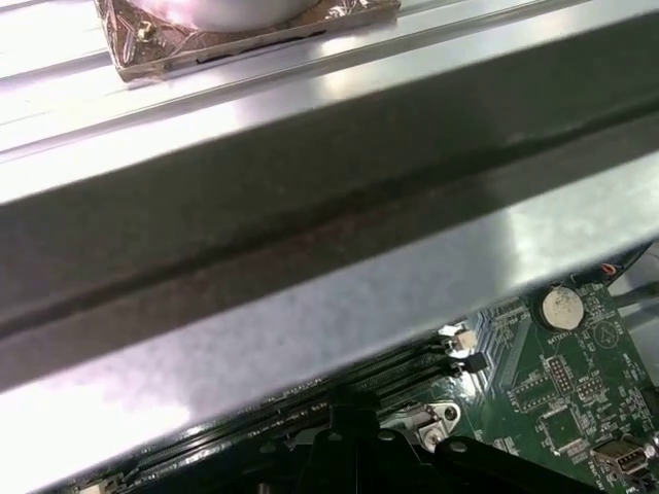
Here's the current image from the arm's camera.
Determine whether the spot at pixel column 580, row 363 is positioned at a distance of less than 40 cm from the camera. yes
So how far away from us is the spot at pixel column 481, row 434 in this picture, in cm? 17.7 cm
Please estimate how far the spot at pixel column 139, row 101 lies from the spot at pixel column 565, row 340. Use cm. 24.5 cm
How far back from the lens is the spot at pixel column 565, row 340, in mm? 189 mm
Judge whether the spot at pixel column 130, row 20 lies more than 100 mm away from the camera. yes
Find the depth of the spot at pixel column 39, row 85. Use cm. 21.1 cm
